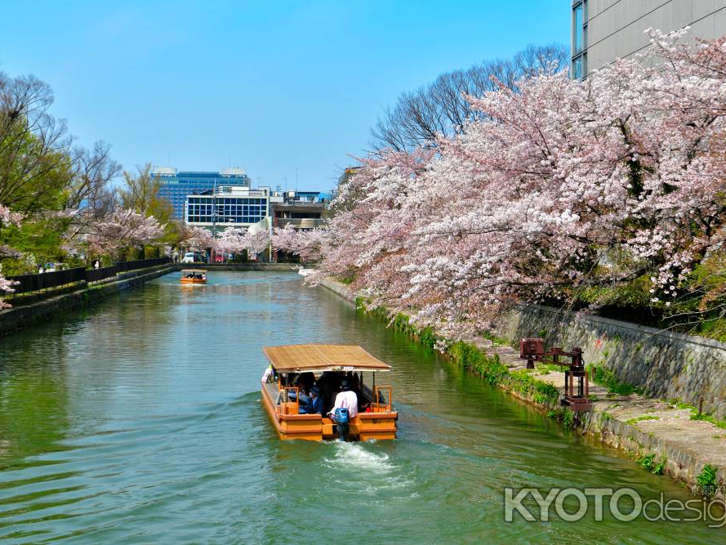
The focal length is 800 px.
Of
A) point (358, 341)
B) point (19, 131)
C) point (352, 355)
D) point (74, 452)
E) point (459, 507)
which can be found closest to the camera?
point (459, 507)

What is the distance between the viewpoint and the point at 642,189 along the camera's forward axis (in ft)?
58.3

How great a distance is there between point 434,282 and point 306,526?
9.04 metres

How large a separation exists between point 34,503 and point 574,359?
10.4 metres

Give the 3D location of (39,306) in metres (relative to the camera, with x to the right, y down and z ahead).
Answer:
(-15.52, 1.65, 38.38)

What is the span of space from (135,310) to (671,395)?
35.6 m

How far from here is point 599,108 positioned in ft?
60.7

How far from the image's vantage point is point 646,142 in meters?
17.6

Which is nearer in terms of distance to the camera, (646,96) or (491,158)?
(646,96)

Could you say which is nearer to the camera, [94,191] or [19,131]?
[19,131]

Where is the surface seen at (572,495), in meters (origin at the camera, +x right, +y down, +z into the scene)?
(3.36, 3.57, 12.83)

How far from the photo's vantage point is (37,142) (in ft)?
137

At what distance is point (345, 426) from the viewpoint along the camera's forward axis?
50.8 feet

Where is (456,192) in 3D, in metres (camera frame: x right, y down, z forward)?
(3.23, -2.77, 27.75)

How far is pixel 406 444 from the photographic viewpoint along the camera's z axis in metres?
15.7

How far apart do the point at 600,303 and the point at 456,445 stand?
629cm

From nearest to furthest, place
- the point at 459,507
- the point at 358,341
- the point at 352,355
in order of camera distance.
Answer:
the point at 459,507
the point at 352,355
the point at 358,341

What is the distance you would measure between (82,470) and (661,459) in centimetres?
994

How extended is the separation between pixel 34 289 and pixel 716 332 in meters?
35.0

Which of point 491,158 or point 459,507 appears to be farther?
point 491,158

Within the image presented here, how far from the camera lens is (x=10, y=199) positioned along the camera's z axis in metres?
36.8

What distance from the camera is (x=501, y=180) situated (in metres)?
21.0

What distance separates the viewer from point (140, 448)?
15.6 m
